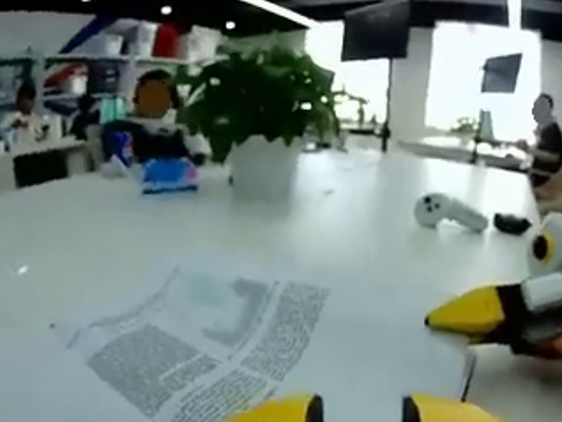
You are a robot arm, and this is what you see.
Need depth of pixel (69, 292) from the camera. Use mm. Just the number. 348
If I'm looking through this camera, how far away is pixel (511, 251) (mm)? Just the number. 489
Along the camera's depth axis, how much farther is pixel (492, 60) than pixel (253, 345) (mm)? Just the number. 2260
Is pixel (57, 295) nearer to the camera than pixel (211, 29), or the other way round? pixel (57, 295)
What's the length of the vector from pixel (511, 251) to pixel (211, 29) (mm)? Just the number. 6673
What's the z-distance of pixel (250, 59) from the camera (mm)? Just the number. 654
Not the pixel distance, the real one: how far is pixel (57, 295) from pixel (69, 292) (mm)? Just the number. 15
